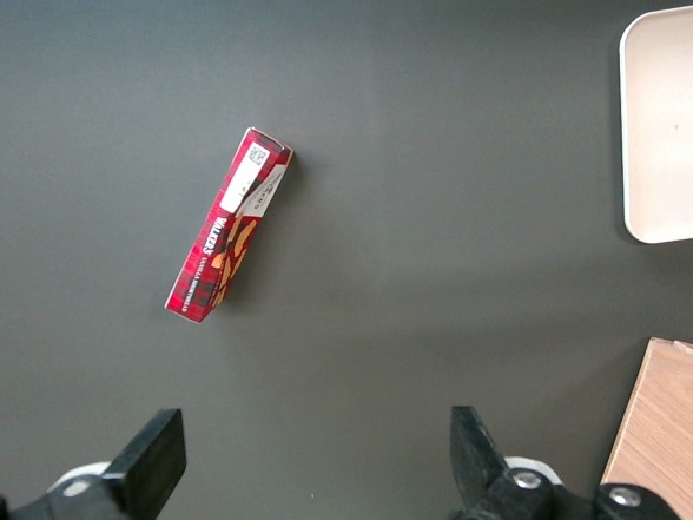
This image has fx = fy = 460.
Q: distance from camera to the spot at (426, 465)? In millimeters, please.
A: 619
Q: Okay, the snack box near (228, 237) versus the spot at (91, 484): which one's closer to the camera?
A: spot at (91, 484)
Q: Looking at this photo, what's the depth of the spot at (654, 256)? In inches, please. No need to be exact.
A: 23
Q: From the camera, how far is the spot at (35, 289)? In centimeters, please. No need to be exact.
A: 58
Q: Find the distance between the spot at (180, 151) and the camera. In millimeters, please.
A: 551
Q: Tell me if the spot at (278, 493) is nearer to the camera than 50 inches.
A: Yes.
